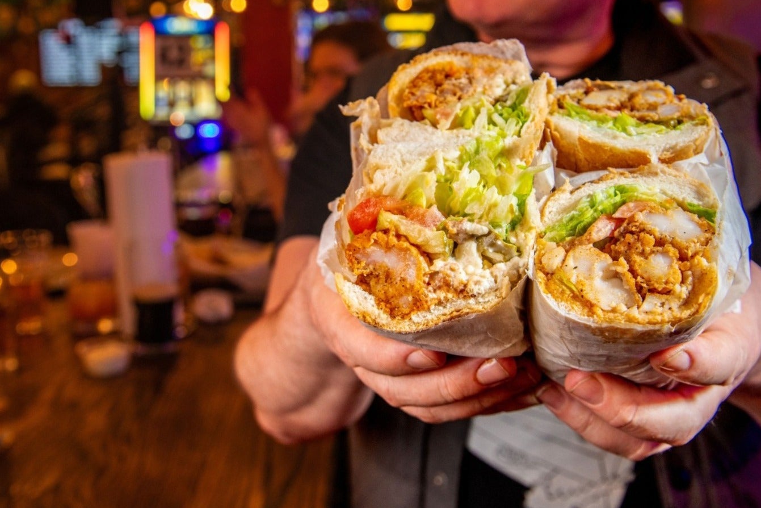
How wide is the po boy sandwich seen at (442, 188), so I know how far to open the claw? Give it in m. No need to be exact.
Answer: Approximately 0.09 m
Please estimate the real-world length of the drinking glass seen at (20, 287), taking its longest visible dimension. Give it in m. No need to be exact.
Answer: Approximately 0.16 m
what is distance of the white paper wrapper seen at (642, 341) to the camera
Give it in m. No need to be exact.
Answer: Approximately 0.37 m
